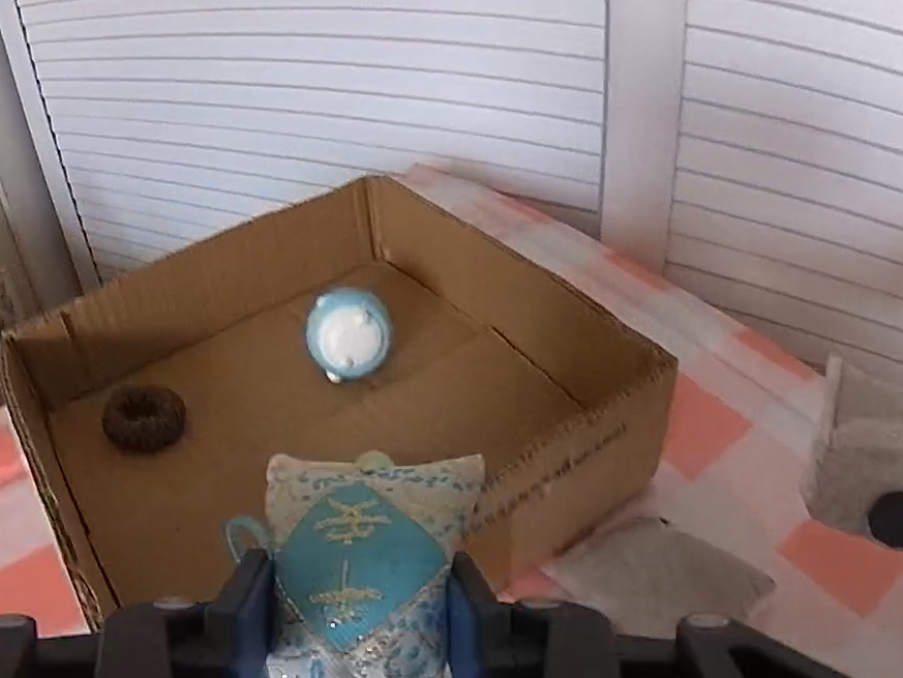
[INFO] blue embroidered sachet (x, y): x=362, y=571
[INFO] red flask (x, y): Can't see any red flask.
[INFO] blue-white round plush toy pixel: x=351, y=333
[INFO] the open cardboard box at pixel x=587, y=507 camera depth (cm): 32
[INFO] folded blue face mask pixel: No folded blue face mask visible.
